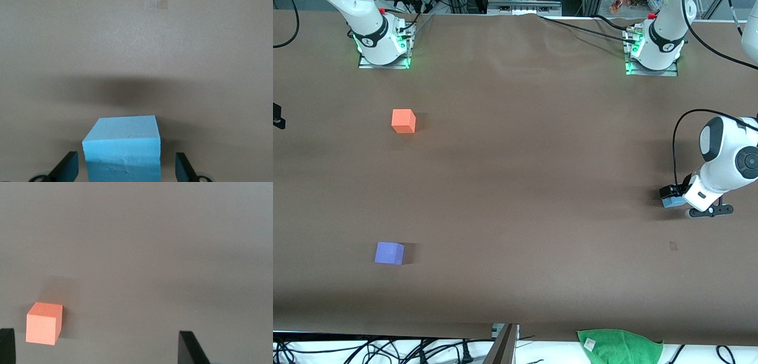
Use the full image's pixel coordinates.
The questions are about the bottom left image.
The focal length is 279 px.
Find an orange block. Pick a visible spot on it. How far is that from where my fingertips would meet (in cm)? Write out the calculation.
Where the fingertips would meet: pixel (99, 335), depth ≈ 16.4 cm
Orange block: pixel (44, 324), depth ≈ 56.2 cm
Ahead = object depth − fingertip depth = 56.2 − 16.4 = 39.8 cm
Right of the fingertips ≈ -13.8 cm
Down from the fingertips ≈ 12.2 cm
Distance = √(ahead² + right² + down²) = √(39.8² + (-13.8)² + 12.2²) = 43.9 cm
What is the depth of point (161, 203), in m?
0.561
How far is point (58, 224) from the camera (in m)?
0.576
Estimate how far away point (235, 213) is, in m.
0.561
